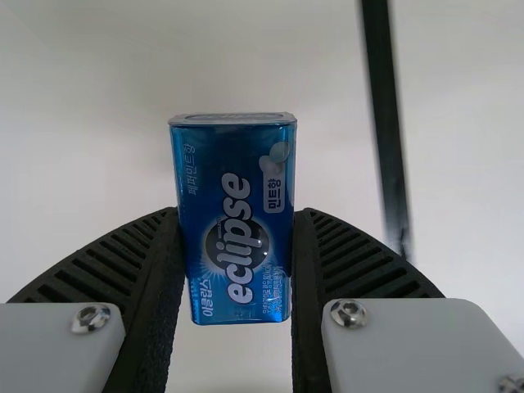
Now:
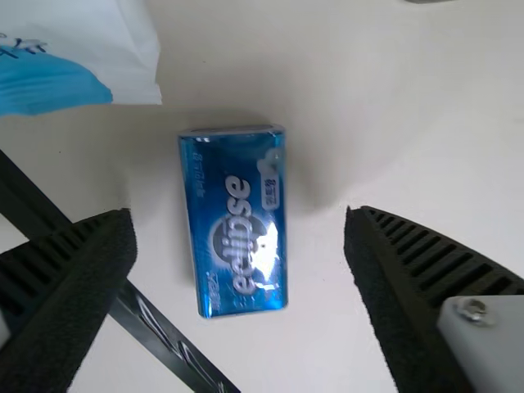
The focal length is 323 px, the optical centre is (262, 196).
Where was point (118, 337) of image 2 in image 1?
[365, 164]
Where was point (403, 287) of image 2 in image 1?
on the gripper
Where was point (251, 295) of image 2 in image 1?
moved
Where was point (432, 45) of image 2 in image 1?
out of view
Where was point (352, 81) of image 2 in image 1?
out of view
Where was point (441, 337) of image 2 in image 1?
on the gripper
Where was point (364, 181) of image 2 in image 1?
out of view
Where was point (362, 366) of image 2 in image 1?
[507, 282]
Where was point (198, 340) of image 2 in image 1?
[414, 195]
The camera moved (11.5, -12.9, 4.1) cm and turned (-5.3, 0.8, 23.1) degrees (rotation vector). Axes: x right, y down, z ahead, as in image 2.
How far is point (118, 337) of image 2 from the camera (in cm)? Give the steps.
Match in image 1: (365, 164)
Lens distortion: small
Without the rotation = (365, 164) rotated by (5.3, -0.8, -23.1) degrees = (335, 97)
Disparity in y = 97 - 337 = -240 px
Pixels from centre = 97 - 196 = -99 px
Depth = (focal length · move down - pixels from centre · move ahead) / disparity = (323 · (-12.9) - (-99) · 4.1) / (-240) = (-4166.7 - (-405.9)) / (-240) = -3760.8 / (-240) = 15.7 cm
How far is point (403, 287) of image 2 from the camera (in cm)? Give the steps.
Match in image 1: it moves with the camera, so can't triangulate
Estimated depth ≈ 7.5 cm
